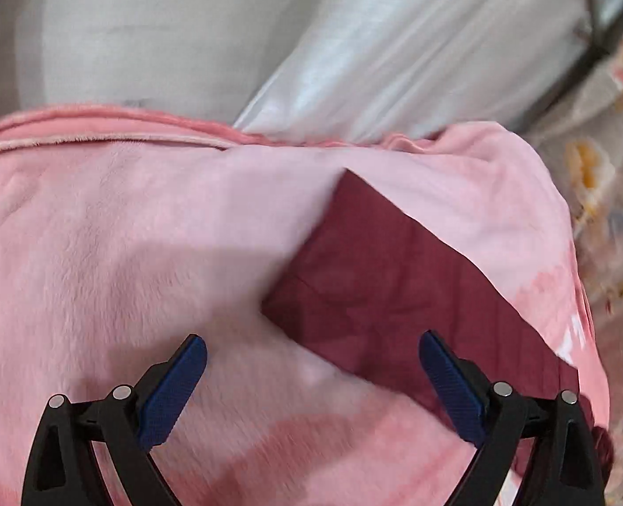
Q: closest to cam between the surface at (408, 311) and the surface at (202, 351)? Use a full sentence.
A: Looking at the surface at (408, 311) and the surface at (202, 351), the camera sits closer to the surface at (202, 351).
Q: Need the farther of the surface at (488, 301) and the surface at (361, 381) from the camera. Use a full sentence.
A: In this photo, of the surface at (488, 301) and the surface at (361, 381), the more distant one is the surface at (488, 301).
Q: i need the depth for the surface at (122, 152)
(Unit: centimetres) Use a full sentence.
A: Looking through the camera, the surface at (122, 152) is about 13.8 centimeters away.
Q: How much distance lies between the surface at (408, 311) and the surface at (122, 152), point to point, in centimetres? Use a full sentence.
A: The surface at (408, 311) and the surface at (122, 152) are 21.3 centimeters apart.
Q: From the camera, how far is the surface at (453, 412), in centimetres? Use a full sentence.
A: The surface at (453, 412) appears at a camera distance of 7.3 centimeters.
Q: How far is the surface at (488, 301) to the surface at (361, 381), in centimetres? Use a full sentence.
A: From the surface at (488, 301) to the surface at (361, 381) it is 16.1 centimeters.
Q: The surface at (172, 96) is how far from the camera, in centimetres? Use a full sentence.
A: The image puts the surface at (172, 96) at a depth of 16.2 centimeters.
